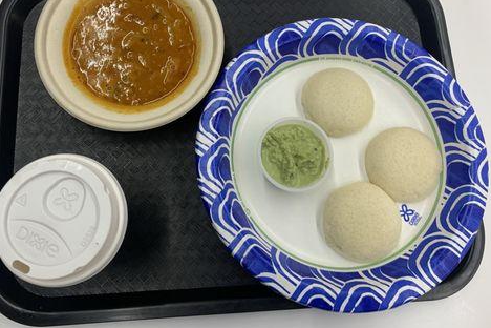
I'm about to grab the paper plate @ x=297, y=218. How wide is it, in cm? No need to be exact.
24 cm or so.
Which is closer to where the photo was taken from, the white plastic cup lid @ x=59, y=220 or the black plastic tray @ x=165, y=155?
Closer: the white plastic cup lid
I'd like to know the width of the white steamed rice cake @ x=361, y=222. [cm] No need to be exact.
Probably around 6 cm.
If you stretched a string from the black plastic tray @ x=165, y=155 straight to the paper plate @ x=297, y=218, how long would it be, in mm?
My estimate is 120 mm.
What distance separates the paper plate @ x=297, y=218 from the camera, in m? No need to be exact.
About 0.46 m from the camera.
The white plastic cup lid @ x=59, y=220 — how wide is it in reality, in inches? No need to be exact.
Just about 4 in.
